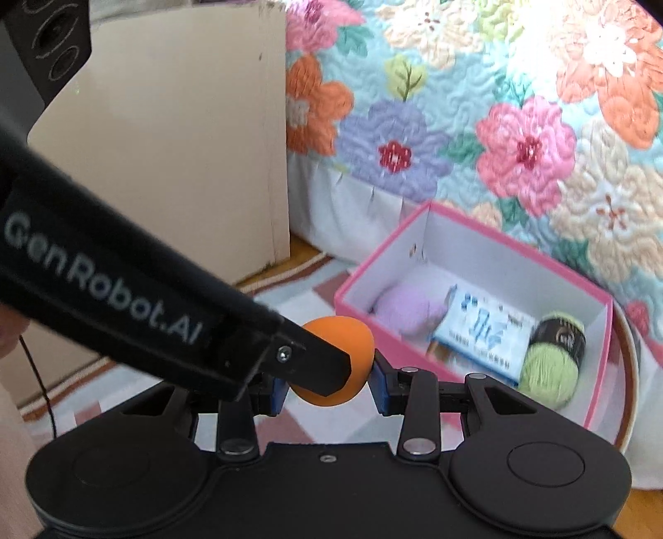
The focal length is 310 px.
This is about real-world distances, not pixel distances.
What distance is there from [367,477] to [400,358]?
0.24 m

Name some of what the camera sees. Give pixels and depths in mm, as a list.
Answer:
- box (372, 273): 336 mm
- beige cabinet (165, 145): 263 mm

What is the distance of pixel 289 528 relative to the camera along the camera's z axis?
37 millimetres

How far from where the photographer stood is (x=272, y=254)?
0.46 metres

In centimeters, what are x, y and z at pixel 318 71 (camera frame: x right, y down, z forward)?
(-1.7, -28.8, 34.2)

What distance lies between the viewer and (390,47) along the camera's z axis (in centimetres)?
30.3

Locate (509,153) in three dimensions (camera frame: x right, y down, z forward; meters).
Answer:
(0.225, -0.167, 0.315)

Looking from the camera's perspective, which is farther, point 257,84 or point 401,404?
point 257,84

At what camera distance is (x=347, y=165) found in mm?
416

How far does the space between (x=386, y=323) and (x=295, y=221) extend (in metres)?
0.26

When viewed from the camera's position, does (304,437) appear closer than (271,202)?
Yes

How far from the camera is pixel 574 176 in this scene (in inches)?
9.01

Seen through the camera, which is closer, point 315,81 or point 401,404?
point 401,404

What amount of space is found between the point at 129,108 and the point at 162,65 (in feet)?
0.17

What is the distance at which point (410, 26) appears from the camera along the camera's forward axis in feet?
0.95

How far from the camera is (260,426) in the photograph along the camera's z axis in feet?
0.96

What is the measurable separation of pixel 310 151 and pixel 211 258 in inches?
8.46

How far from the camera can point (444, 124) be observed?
0.34 m
